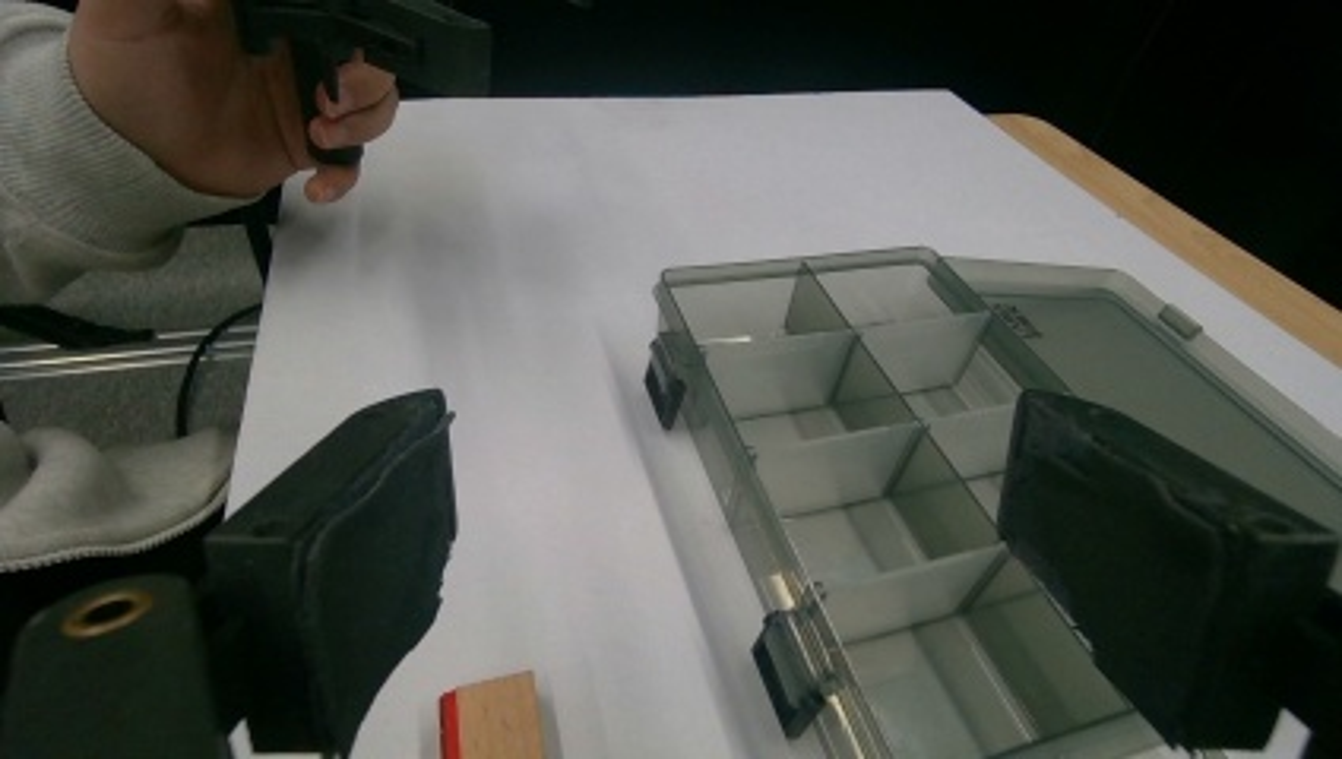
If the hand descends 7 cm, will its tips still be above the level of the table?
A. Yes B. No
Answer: A
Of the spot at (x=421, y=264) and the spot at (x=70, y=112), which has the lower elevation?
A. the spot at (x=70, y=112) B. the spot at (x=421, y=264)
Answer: B
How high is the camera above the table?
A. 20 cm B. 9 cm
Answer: A
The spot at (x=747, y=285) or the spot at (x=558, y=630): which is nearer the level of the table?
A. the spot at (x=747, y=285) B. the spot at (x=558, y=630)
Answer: B
